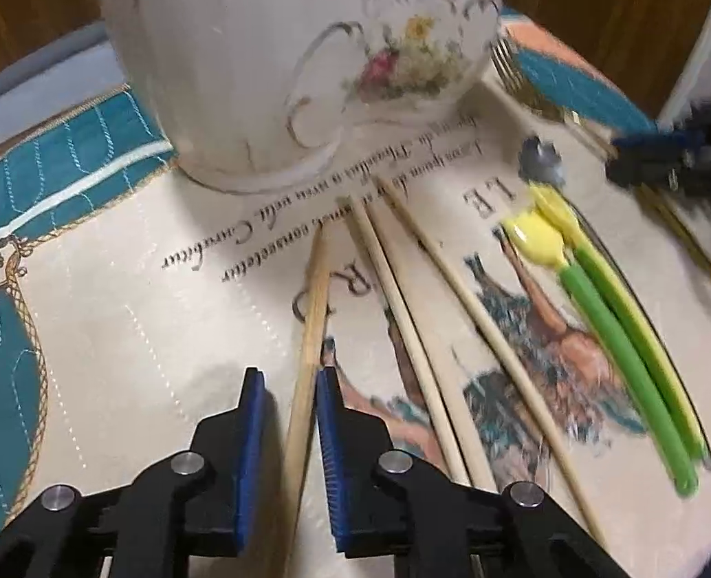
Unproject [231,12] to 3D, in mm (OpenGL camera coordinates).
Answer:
(-29, 71, -89)

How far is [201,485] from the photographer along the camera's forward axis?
2.75 inches

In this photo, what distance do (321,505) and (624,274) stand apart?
0.153 m

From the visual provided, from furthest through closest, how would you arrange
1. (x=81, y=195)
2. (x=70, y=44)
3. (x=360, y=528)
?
(x=70, y=44) > (x=81, y=195) > (x=360, y=528)

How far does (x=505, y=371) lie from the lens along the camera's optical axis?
135mm

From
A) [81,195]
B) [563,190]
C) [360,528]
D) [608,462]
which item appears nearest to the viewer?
[360,528]

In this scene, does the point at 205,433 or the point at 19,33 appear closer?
the point at 205,433

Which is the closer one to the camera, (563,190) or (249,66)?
(249,66)

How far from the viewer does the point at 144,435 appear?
113 mm

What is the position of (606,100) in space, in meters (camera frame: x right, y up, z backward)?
(0.178, 0.124, -0.232)

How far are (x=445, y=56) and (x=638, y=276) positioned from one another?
4.99 inches

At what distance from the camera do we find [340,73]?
0.125m

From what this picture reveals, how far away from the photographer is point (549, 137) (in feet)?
0.662

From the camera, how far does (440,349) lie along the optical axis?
137mm

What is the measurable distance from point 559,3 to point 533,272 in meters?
0.528

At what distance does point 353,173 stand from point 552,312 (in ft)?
0.321

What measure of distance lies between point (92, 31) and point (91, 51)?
0.255 feet

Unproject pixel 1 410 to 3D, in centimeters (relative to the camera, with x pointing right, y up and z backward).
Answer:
(-12.3, -4.5, -10.7)

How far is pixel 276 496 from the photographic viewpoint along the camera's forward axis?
11.0 cm

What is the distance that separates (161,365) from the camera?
0.410 feet

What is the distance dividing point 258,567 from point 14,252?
157 mm

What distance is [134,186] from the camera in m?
0.159
